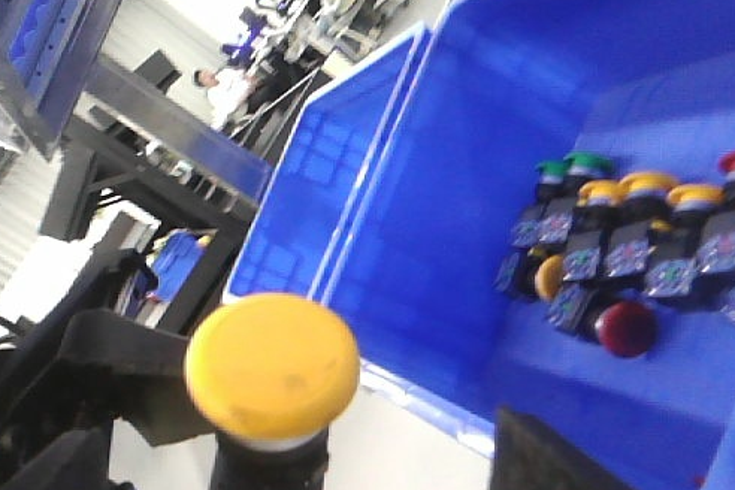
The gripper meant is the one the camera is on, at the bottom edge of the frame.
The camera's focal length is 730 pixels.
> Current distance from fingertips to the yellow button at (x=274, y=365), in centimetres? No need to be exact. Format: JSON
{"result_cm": 4}
